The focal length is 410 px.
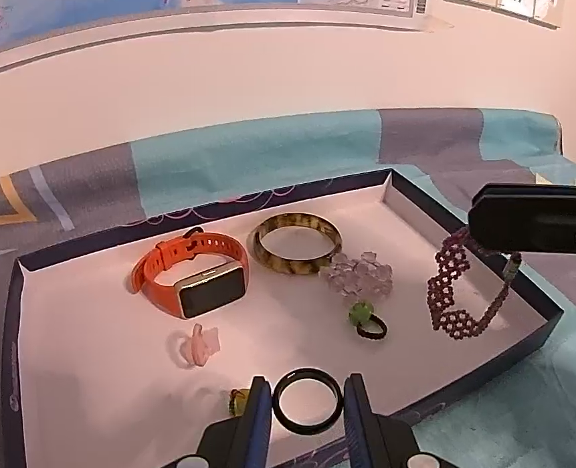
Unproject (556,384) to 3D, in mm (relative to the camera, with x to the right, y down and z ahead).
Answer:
(162, 86, 196)

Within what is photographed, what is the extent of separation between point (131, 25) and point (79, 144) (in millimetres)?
112

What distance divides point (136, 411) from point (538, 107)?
67.3 cm

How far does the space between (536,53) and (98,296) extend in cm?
63.1

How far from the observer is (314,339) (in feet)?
0.734

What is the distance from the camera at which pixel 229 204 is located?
0.289 m

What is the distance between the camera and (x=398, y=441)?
8.3 centimetres

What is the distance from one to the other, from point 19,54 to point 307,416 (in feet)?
1.102

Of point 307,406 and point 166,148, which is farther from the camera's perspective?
point 166,148

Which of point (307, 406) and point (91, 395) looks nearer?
point (307, 406)

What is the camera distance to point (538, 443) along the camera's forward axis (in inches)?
6.53

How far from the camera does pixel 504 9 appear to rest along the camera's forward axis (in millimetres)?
423

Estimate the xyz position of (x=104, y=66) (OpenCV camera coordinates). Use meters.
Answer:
(-0.153, -0.144, 0.301)

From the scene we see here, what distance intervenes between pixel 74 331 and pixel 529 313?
0.284 m

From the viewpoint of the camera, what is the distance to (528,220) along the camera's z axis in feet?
0.377

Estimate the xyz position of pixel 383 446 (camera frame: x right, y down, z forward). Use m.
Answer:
(0.021, 0.047, 0.081)

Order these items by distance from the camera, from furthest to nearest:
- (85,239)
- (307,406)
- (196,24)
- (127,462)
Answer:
(196,24), (85,239), (127,462), (307,406)

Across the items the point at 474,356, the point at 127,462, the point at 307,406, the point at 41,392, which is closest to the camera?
the point at 307,406

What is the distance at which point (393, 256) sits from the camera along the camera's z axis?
0.290 metres

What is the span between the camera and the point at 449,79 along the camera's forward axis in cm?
45.7

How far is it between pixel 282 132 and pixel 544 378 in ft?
1.002

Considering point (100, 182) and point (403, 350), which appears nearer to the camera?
point (403, 350)

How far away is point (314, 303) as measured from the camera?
9.78 inches
